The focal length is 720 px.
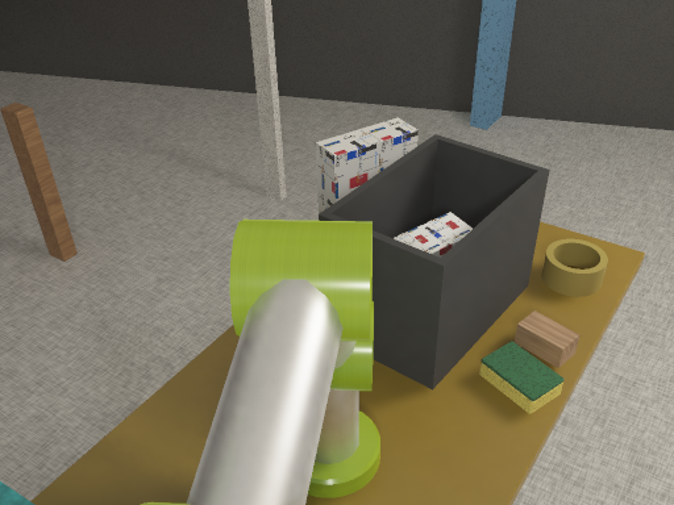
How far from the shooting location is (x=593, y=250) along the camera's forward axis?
120.4 centimetres

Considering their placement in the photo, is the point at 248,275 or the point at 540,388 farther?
the point at 540,388

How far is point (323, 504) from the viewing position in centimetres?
85.9

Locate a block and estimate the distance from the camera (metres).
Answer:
[546, 338], 1.038 metres

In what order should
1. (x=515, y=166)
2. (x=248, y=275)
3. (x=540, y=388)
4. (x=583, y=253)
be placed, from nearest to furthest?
(x=248, y=275), (x=540, y=388), (x=515, y=166), (x=583, y=253)

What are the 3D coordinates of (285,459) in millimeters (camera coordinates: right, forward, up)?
(-34, 457, -134)

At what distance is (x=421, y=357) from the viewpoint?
99.2 cm

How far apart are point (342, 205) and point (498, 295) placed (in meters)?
0.29

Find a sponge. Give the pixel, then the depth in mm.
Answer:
(521, 376), 984 mm

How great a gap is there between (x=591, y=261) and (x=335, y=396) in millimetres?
620

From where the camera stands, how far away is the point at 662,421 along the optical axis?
1.97m

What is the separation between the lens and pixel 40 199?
2520 mm

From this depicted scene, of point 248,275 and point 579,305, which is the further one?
point 579,305

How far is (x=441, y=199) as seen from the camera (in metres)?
1.22

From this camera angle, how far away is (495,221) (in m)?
0.97

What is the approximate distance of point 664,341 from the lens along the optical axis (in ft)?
7.35

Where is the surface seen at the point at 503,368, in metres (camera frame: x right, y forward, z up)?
(0.235, 0.998, -0.164)

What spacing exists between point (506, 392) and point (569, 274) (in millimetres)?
267

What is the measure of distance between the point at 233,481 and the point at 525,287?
0.85 m
